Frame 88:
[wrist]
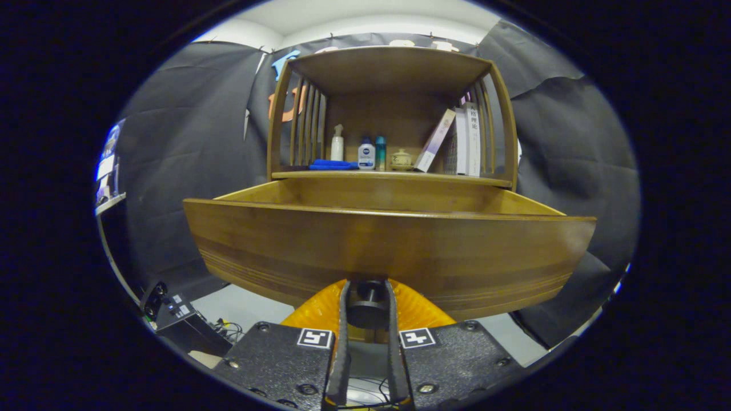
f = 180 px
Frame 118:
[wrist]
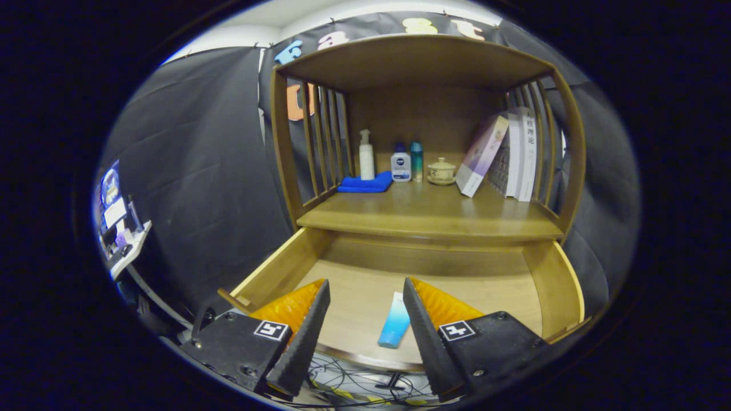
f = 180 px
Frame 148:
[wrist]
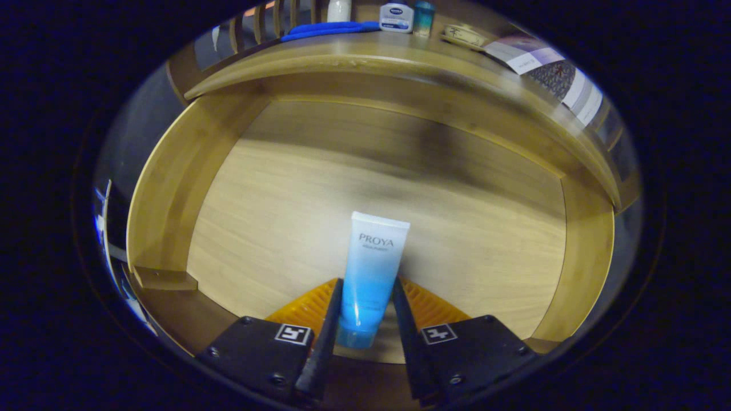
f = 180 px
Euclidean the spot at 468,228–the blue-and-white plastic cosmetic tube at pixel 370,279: 0.116 metres
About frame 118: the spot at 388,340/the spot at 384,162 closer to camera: the spot at 388,340
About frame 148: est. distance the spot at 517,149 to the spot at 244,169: 0.371 metres
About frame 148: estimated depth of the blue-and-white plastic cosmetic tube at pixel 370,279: 0.114 metres
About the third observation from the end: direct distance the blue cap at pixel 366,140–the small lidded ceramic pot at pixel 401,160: 0.157 metres
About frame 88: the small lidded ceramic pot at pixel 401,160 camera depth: 0.595 metres
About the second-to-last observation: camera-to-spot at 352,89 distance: 0.477 metres
